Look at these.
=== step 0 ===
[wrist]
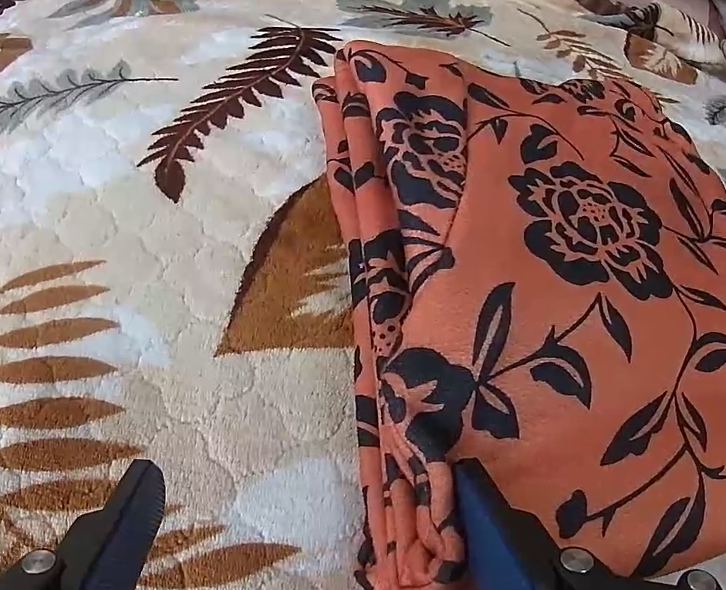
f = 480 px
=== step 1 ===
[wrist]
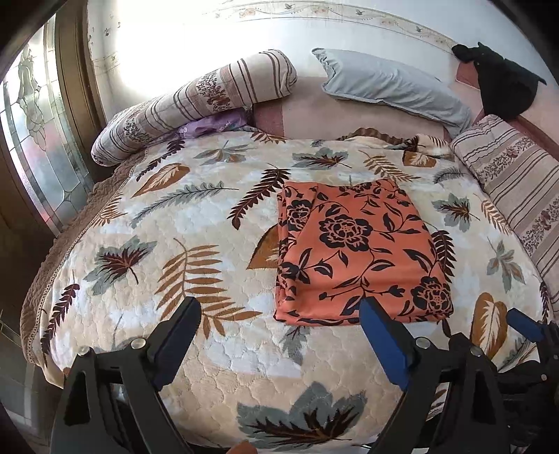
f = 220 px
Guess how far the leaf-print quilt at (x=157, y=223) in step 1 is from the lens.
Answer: Maybe 379 mm.
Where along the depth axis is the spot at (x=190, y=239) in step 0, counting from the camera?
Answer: 193 mm or so.
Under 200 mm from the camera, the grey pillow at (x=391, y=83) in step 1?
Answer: no
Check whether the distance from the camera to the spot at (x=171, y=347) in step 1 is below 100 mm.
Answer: yes
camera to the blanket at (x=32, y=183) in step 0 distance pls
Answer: It's 202 mm away.
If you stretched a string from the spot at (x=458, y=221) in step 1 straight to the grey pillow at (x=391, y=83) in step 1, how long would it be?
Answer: That's roughly 449 mm.
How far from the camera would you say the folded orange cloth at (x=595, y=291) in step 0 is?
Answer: 148 mm, roughly.
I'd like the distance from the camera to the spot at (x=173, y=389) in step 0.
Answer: About 151 mm from the camera.
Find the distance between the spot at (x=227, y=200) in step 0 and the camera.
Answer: Close to 211 mm.
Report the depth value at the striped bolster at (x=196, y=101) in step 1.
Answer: About 472 mm from the camera.
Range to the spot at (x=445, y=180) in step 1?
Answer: It's roughly 472 mm from the lens.
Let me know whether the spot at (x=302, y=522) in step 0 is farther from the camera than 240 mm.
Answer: no
